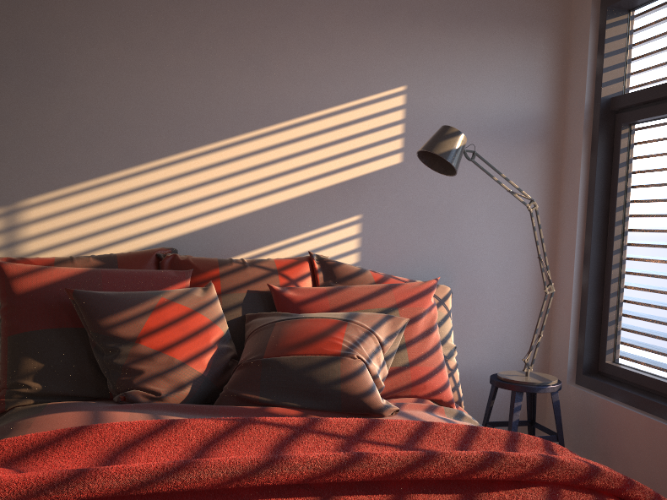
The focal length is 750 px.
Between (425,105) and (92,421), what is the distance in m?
2.26

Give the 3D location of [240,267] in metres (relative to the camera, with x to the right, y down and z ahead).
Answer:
(-0.40, 0.08, 3.27)

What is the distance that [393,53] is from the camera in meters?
3.68

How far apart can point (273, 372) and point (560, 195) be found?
2055 millimetres

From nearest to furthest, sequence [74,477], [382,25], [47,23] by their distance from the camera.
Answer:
[74,477]
[47,23]
[382,25]

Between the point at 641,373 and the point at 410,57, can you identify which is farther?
the point at 410,57

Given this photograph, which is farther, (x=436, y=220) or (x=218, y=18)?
(x=436, y=220)

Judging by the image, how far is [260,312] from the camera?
3.14m

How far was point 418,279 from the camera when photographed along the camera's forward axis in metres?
3.75

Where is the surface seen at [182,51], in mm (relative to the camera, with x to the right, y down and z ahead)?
(-681, -900, 3467)

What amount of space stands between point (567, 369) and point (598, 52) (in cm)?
160

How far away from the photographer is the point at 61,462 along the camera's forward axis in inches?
69.4

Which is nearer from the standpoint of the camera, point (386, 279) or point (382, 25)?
point (386, 279)

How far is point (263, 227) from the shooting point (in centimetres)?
358

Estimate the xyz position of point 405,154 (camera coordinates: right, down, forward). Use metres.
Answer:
(0.36, -0.47, 3.71)

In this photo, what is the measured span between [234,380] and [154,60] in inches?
63.4

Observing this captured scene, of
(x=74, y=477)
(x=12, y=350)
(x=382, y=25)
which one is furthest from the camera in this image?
(x=382, y=25)

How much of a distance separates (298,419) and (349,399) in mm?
533

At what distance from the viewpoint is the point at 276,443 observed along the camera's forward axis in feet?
6.20

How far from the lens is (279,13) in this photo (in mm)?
3554

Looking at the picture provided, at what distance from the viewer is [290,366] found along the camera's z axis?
8.44 feet

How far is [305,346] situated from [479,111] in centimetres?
177

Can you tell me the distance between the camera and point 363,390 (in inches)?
99.0
